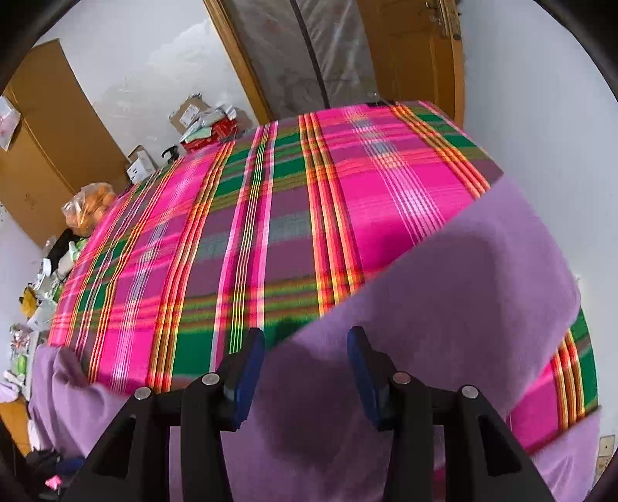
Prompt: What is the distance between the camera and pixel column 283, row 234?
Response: 190 mm

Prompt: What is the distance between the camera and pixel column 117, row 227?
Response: 339 mm

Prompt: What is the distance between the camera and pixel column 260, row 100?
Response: 1102 mm

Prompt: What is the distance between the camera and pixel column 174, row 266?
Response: 210 mm

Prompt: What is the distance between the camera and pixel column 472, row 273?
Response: 122 mm

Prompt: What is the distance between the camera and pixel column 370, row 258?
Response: 156 mm

